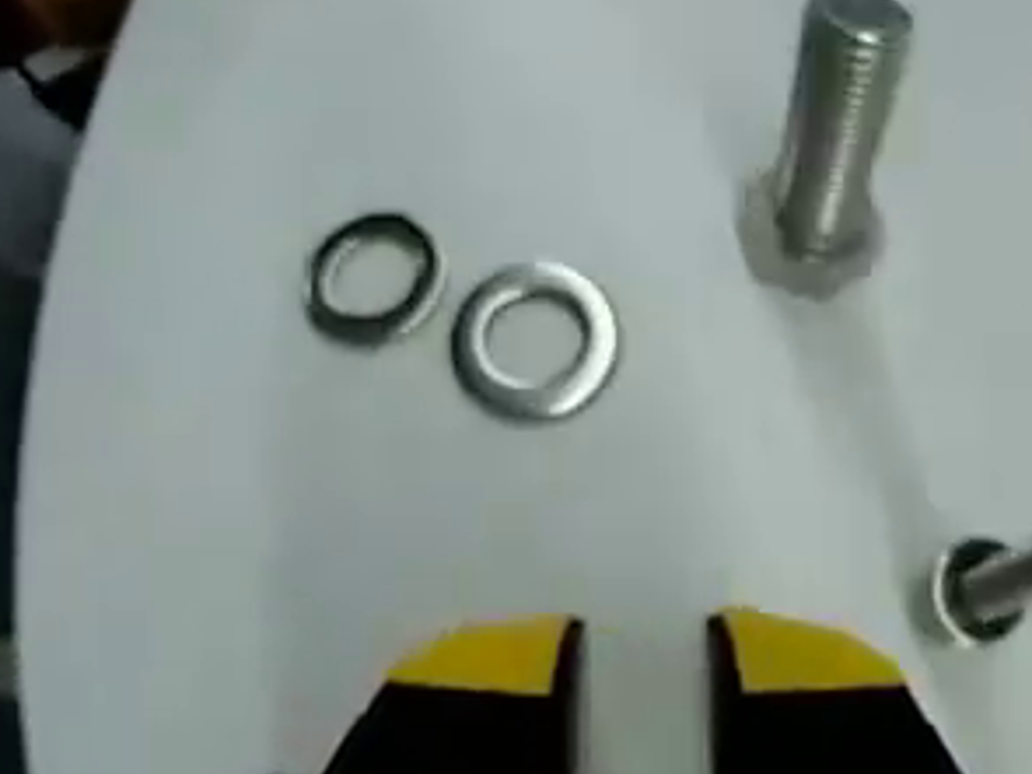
(1) If you use the large bolt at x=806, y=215 as a reference, is the small washer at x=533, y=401 on the left or the right in the photo?
a) right
b) left
Solution: b
(2) Robot gripper fingers open to 3.1 inches: is the small washer too wide to fit between them?
a) No
b) Yes
Solution: a
(3) Considering only the image's vertical axis, to reach the large bolt, which way does the small washer need to move?
a) down
b) up
Solution: b
